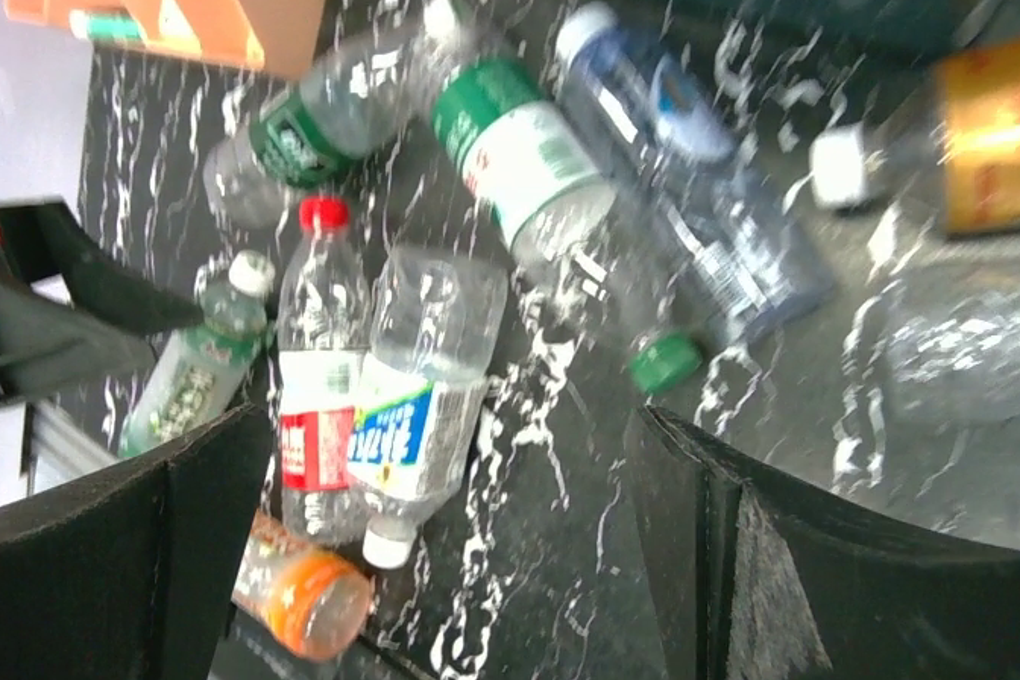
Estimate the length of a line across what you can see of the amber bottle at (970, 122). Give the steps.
Actual span ≈ 6.6 cm
Edge pixels: (963, 54), (982, 232)
Span in pixels = sqrt((982 - 963)^2 + (232 - 54)^2) = 179 px
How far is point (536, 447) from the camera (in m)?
0.394
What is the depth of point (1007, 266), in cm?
26.6
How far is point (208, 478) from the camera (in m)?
0.115
